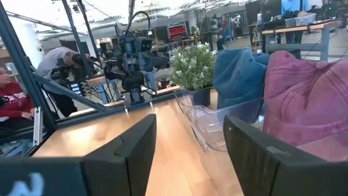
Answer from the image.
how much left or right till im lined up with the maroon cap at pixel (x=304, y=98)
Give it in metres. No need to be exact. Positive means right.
0.21

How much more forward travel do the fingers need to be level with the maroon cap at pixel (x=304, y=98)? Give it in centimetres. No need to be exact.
17

